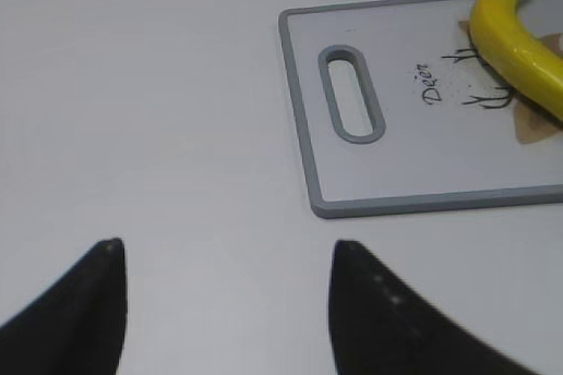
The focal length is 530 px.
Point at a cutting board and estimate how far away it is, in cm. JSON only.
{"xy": [323, 166], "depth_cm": 39.7}
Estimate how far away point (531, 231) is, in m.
0.360
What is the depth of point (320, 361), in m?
0.317
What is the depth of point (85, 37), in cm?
52.2
